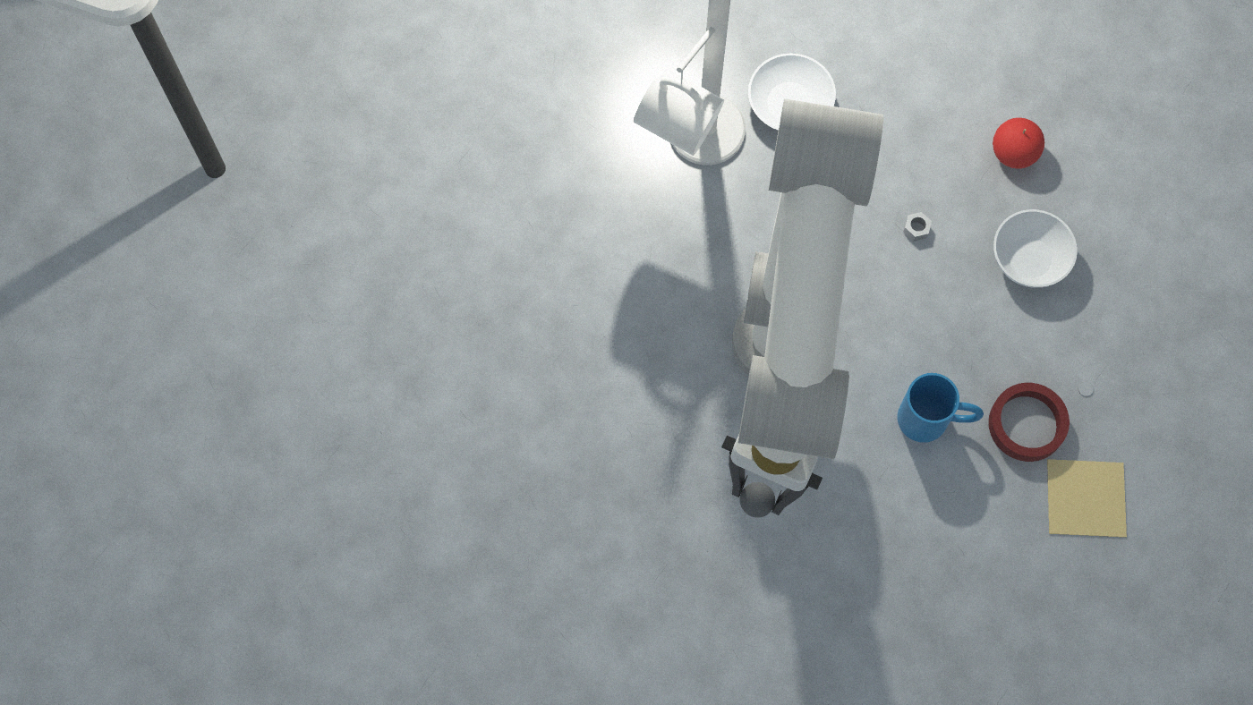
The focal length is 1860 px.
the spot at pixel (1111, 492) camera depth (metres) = 2.37
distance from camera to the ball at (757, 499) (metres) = 2.07
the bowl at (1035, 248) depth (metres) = 2.47
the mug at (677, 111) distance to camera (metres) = 2.26
